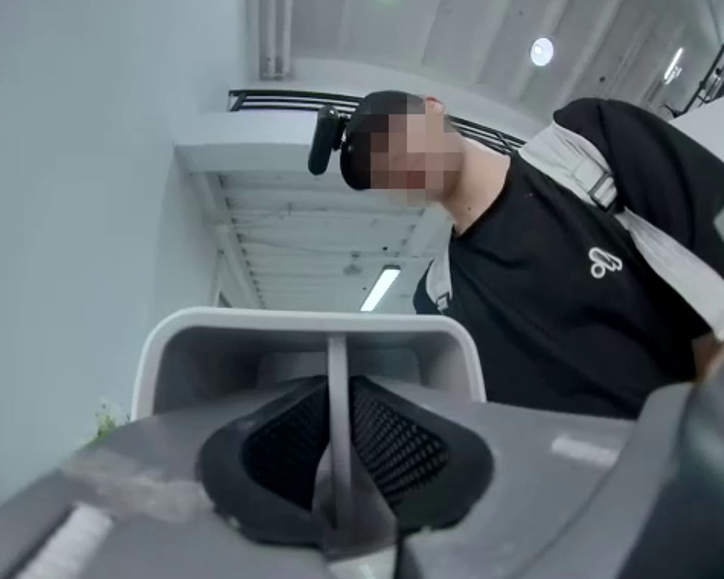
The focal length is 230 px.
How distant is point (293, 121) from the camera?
1.168m

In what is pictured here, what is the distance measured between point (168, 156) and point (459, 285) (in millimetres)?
1424

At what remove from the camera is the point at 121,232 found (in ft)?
1.990

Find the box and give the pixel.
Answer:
[296,329]

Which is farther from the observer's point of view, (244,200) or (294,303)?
(294,303)

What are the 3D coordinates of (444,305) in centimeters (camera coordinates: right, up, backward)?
(12.5, -2.6, -34.8)

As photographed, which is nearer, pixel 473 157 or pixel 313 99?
pixel 473 157

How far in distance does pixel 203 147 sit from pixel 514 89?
4.495 metres

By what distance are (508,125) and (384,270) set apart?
10.892ft

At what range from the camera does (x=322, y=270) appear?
2.680m

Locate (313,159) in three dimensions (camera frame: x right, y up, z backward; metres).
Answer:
(-0.070, 0.195, -0.305)

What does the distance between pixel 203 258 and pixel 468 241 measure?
68.80 inches

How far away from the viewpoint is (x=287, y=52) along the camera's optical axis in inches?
70.64

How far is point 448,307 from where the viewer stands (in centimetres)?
33.9

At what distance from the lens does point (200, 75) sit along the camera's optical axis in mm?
892

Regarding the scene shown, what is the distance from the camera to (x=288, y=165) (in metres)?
1.195

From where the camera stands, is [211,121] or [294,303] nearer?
[211,121]

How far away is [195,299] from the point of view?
1365 mm
